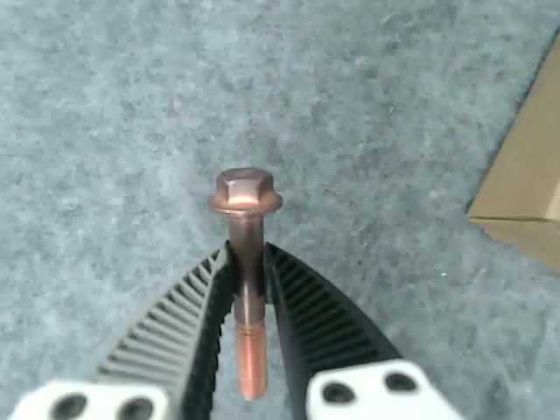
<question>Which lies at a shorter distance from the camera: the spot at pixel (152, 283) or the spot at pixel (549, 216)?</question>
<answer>In this photo, of the spot at pixel (152, 283) and the spot at pixel (549, 216), the one closer to the camera is the spot at pixel (549, 216).</answer>
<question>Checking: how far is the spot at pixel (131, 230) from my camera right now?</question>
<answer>The spot at pixel (131, 230) lies at roughly 5.9 in from the camera.</answer>
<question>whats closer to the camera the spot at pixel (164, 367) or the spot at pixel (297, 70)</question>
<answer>In this photo, of the spot at pixel (164, 367) and the spot at pixel (297, 70), the one closer to the camera is the spot at pixel (164, 367).</answer>
